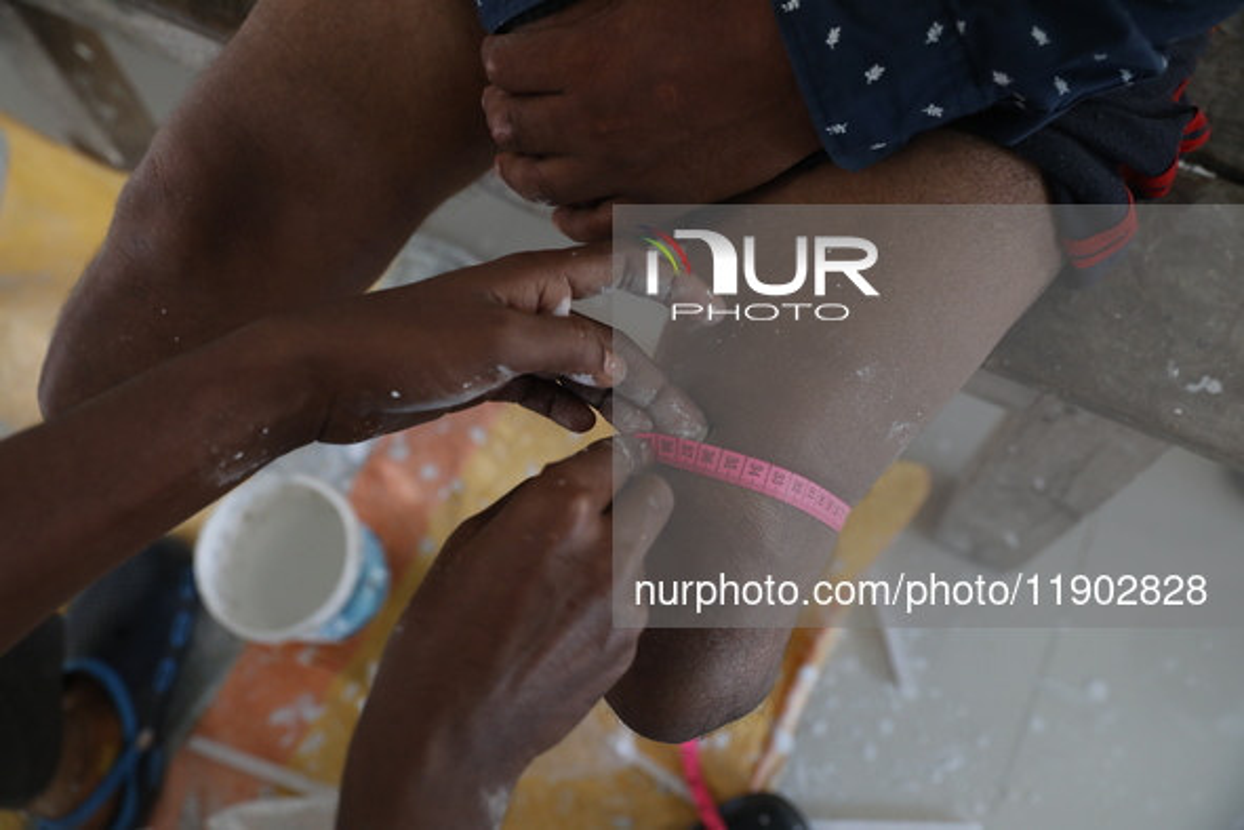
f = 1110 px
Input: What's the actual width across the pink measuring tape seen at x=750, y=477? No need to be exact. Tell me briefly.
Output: Maybe 2 cm.
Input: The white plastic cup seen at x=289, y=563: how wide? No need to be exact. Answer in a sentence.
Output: I'd put it at 17 cm.
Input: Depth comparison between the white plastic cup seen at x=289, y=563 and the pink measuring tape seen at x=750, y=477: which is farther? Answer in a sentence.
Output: The farther one is the white plastic cup.
